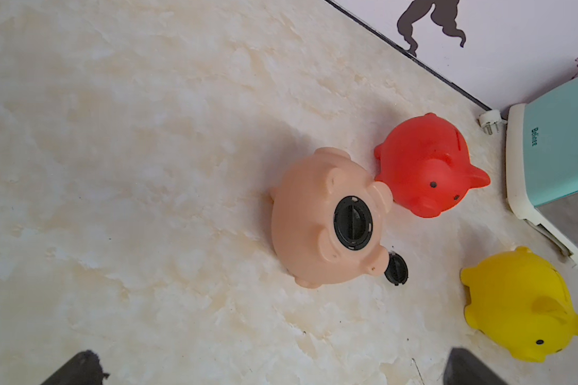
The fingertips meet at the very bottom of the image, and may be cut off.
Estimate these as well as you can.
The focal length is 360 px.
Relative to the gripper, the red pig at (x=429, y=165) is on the right.
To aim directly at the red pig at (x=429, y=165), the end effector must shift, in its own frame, down.
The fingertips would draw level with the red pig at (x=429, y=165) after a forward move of 0.30 m.
